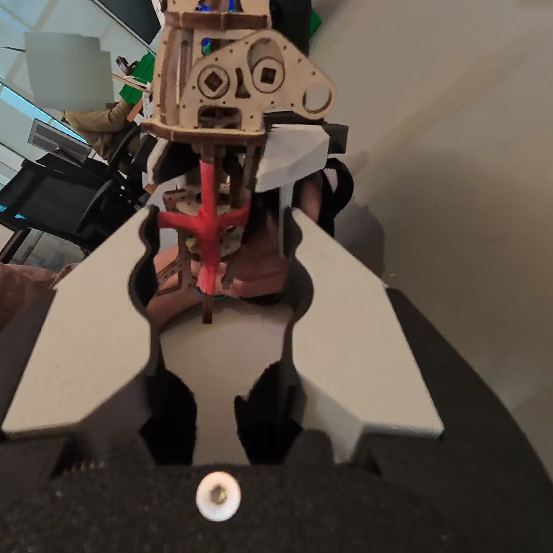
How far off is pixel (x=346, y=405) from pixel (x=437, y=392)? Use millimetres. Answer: Approximately 18 mm.
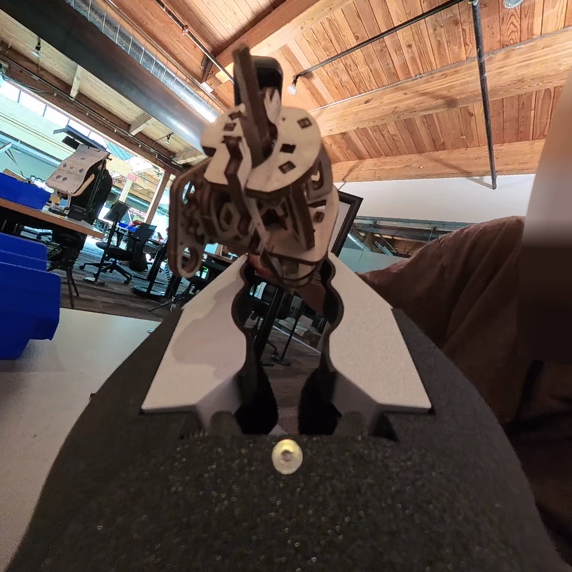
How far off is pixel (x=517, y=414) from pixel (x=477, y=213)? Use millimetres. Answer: Approximately 3662 mm.
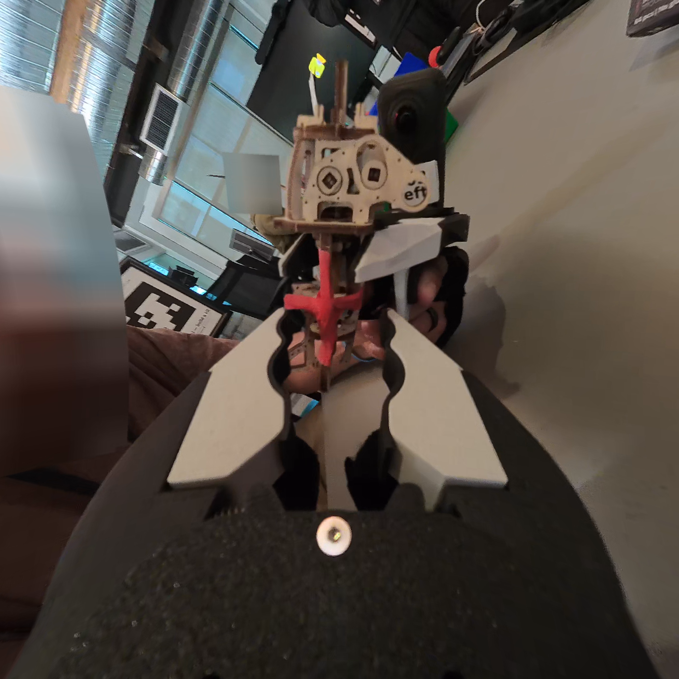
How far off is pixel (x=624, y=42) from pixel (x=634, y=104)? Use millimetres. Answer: Approximately 100 mm.
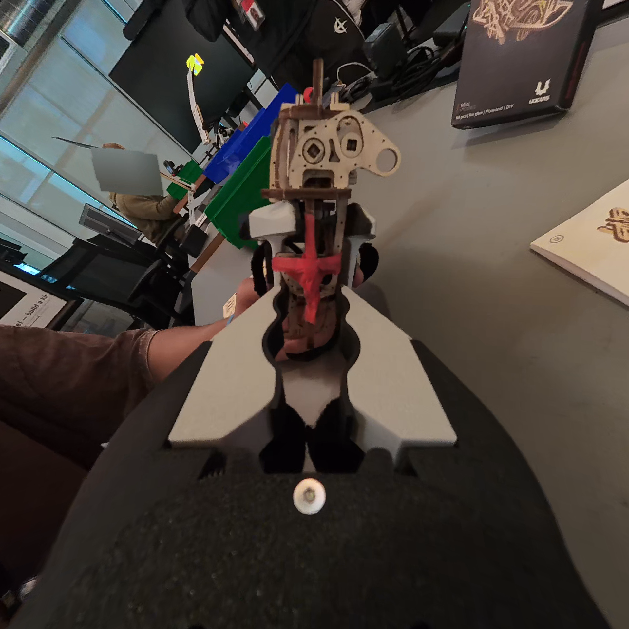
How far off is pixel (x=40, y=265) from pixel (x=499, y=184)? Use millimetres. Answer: Approximately 5482 mm.
